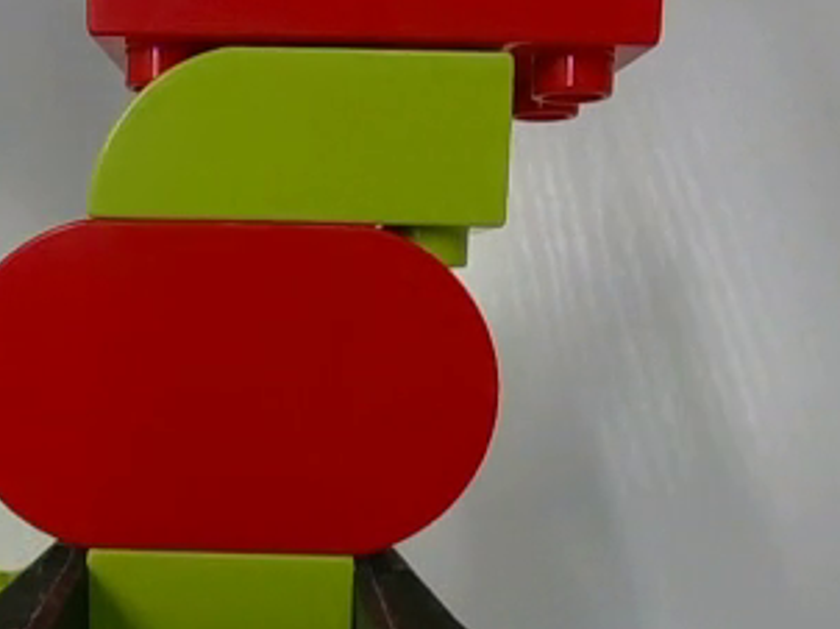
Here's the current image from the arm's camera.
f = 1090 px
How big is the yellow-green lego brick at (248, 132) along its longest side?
Looks like 4 cm.

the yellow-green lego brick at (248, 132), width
About 2 cm, judging by the image.

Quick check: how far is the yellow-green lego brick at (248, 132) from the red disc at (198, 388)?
About 3 cm apart.

